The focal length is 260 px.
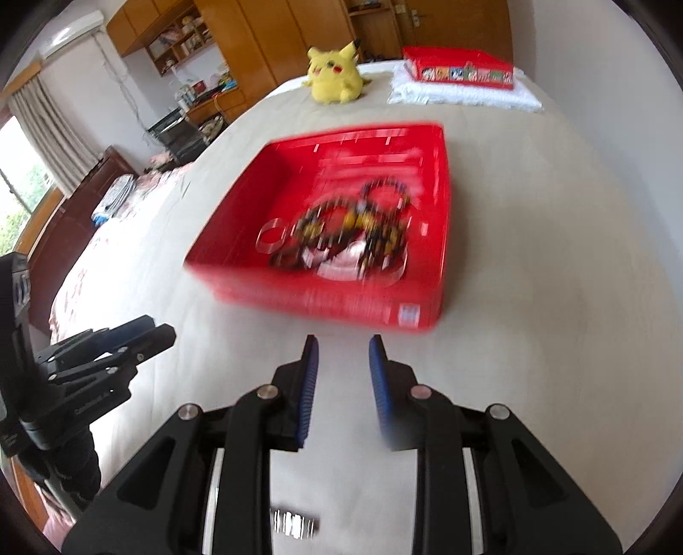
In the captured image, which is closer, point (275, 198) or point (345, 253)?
point (345, 253)

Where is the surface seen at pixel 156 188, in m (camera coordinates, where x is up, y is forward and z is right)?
(0.716, 1.567, -1.456)

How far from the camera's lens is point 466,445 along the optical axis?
6.3 cm

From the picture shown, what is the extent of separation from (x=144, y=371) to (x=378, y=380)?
34.0 cm

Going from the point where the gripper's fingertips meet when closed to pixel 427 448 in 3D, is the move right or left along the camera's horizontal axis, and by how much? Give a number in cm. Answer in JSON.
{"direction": "right", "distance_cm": 2.1}

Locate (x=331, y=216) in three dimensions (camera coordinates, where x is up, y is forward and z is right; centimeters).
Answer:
(7.7, 30.8, -1.4)

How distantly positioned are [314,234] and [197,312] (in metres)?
0.175

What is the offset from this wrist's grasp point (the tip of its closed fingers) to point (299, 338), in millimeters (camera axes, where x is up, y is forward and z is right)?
(-17, 105, -40)

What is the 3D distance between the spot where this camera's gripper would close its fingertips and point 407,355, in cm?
9.0

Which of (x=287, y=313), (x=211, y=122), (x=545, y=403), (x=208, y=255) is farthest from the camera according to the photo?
(x=211, y=122)

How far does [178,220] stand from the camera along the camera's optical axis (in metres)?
0.435

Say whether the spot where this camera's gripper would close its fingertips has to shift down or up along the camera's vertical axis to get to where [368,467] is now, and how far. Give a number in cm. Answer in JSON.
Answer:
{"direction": "down", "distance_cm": 10.4}

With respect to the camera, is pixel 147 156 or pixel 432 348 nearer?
pixel 432 348

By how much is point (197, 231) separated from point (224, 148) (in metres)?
0.330

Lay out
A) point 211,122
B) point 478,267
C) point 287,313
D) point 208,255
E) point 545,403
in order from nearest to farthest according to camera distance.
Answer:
point 545,403 → point 478,267 → point 287,313 → point 208,255 → point 211,122

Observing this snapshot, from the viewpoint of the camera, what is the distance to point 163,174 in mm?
1701

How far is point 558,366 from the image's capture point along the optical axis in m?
0.153

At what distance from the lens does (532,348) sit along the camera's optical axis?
16.9 centimetres

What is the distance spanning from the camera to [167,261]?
37.1 centimetres

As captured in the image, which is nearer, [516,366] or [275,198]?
[516,366]

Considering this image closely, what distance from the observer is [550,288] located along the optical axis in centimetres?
18.8

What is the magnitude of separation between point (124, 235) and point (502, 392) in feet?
6.598

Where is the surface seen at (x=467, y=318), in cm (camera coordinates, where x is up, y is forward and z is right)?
(-3.2, 20.1, 10.5)

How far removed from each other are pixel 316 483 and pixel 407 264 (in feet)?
0.692

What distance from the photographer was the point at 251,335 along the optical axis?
0.820 ft

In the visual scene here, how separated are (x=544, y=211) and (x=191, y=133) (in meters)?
2.543

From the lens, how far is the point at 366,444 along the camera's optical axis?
0.170 meters
